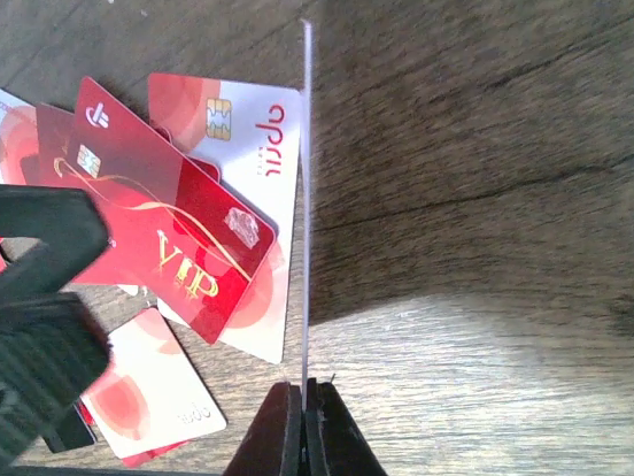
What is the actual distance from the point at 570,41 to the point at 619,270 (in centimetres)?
4.7

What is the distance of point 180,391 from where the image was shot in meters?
0.173

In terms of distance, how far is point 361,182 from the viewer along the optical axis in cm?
11.5

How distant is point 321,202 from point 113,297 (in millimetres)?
104

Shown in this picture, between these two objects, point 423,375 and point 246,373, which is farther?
point 246,373

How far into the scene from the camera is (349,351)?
0.433ft

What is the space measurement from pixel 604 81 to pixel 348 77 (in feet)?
0.171

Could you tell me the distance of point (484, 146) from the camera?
0.100m

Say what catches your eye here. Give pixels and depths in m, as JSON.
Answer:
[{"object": "white-and-red card", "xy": [244, 116], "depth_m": 0.124}]

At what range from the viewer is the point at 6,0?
0.506ft

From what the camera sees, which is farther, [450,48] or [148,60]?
[148,60]

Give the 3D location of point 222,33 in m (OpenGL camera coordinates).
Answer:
(-0.026, 0.055, -0.120)

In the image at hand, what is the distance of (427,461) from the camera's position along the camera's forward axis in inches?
5.16

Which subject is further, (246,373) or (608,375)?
(246,373)

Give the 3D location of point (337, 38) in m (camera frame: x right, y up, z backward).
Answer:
(0.005, 0.047, -0.107)

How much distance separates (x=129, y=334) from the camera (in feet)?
0.582

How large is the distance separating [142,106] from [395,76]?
0.082 metres

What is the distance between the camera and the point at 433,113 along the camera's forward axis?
102mm
